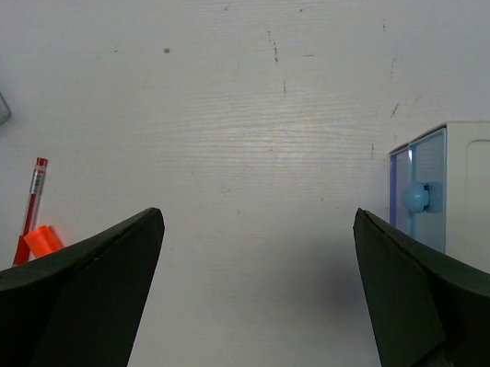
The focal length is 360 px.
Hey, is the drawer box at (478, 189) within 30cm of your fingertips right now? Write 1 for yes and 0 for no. 1
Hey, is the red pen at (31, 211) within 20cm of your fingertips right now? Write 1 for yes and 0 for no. 0
